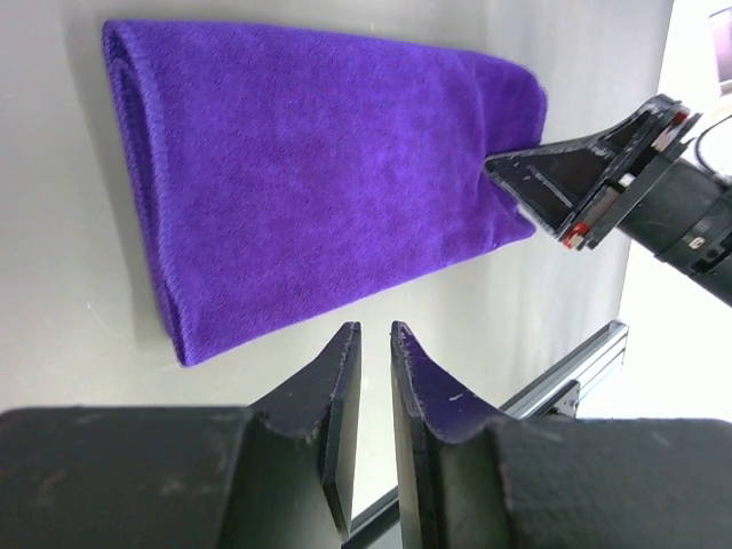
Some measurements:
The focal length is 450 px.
### How much farther from the viewer is the spot at (x=297, y=206) than the spot at (x=125, y=127)? Answer in a sentence.
How much farther the spot at (x=297, y=206) is than the spot at (x=125, y=127) from the camera: 0.054 m.

### How far back from the lens is the spot at (x=45, y=254)? Answer in a sentence.
Seen from the camera, the spot at (x=45, y=254) lies at a depth of 0.173 m.

### Depth reading at the spot at (x=55, y=389)? Answer in a sentence.
The spot at (x=55, y=389) sits 0.186 m from the camera.

### For this image, determine the depth of the spot at (x=56, y=357). Answer in a sentence.
In camera coordinates, the spot at (x=56, y=357) has a depth of 0.183 m.

